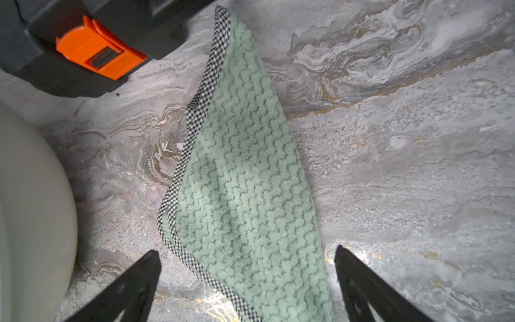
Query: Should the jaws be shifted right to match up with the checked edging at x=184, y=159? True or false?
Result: false
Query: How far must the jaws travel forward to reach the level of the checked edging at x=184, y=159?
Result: about 8.0 centimeters
